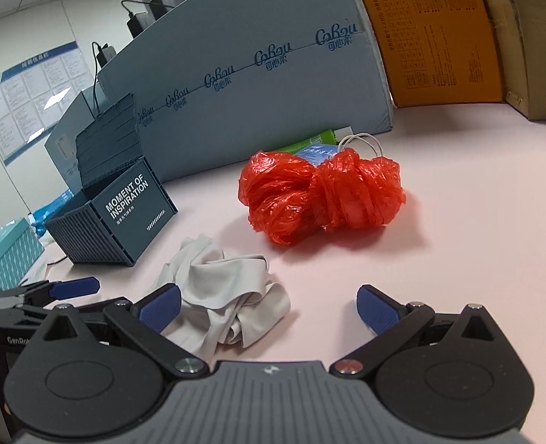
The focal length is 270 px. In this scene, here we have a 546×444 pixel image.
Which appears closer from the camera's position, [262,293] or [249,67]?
[262,293]

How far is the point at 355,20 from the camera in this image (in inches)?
9.86

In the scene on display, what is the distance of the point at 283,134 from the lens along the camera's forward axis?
0.382 m

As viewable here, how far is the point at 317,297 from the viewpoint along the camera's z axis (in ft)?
0.557

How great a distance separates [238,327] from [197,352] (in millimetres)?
35

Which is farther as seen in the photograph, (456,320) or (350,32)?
(350,32)

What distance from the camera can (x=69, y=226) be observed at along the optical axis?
30.2cm

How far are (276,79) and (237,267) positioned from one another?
27.0 centimetres

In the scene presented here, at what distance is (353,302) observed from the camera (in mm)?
156

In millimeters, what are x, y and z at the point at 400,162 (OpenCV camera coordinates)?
(137, -64, 263)

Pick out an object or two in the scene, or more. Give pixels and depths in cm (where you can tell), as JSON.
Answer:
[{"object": "teal box", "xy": [7, 256]}, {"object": "cloth", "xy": [225, 293], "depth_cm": 16.8}, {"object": "bunched red plastic bag", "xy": [320, 194], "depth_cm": 19.6}, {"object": "blue-grey storage box", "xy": [120, 212], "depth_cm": 29.0}]

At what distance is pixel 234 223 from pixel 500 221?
0.825ft

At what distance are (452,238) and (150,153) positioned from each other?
0.510 m

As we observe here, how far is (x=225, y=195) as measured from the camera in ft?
1.170

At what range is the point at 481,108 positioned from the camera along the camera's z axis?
29.7 cm

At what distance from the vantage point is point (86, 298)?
0.909 feet

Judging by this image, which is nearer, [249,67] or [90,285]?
[90,285]

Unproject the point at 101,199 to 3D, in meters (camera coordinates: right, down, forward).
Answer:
(-0.196, -0.025, 0.266)
